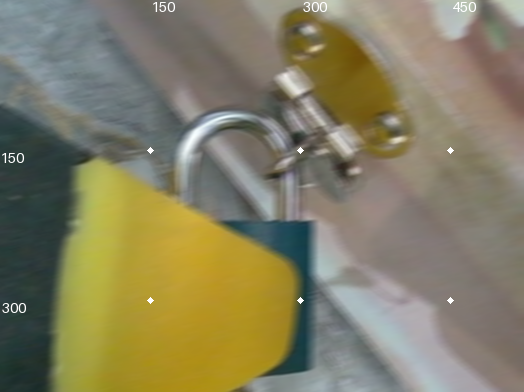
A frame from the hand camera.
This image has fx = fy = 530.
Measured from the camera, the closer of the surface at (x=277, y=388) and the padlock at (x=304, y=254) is the padlock at (x=304, y=254).
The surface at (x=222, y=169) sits 18.5 cm from the camera.
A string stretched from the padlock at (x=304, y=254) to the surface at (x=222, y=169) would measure 9.6 cm.
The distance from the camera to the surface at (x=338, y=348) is 17.6 cm.
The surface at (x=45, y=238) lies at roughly 5.3 cm from the camera.
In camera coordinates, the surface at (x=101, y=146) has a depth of 18.6 cm.
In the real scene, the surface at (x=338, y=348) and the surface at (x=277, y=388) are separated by 2.5 cm, point to point.
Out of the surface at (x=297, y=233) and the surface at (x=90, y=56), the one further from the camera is the surface at (x=90, y=56).
